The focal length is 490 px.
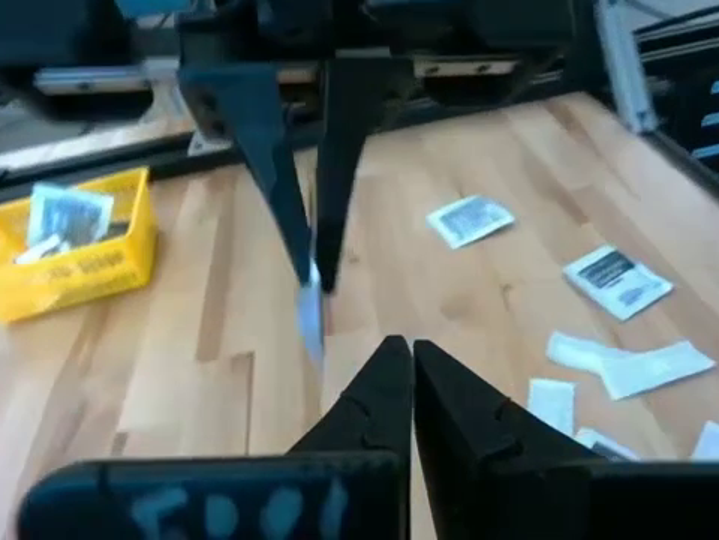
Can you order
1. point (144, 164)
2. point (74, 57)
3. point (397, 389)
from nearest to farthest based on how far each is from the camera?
point (397, 389) < point (74, 57) < point (144, 164)

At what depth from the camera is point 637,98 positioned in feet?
1.50

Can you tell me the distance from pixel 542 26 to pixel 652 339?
21.1cm

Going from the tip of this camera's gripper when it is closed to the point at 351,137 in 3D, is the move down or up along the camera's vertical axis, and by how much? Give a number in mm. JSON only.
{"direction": "up", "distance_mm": 64}

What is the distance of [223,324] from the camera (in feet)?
1.18

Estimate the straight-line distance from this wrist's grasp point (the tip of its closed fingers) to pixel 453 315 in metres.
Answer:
0.22

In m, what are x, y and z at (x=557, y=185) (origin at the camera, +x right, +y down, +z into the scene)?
(0.171, -0.073, 0.413)

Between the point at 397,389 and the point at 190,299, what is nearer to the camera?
the point at 397,389

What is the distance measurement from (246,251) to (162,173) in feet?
0.64

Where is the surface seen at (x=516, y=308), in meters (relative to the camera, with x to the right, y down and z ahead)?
(0.104, 0.025, 0.321)

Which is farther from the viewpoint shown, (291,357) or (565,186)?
(565,186)

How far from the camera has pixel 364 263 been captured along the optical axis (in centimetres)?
38.2

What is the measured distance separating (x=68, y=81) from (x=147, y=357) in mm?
233

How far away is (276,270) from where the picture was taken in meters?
0.40

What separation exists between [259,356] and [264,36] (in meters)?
0.22

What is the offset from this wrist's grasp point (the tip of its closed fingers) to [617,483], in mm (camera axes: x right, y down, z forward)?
(7, -4, -74)

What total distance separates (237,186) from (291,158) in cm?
36.6

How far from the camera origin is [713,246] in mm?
328

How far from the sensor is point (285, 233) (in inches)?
6.39

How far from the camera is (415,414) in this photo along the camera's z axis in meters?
0.09

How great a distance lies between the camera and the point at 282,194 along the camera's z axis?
16.0 cm

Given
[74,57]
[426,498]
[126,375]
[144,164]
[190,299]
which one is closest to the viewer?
[74,57]

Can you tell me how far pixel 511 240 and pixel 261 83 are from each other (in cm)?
26.7

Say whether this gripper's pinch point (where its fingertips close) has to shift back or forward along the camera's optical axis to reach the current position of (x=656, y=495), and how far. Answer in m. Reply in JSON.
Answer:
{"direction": "back", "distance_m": 0.074}

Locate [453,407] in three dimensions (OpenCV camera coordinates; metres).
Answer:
(0.014, 0.021, 0.073)

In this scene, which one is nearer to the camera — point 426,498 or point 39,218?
point 426,498

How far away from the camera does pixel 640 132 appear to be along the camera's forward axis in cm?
45.1
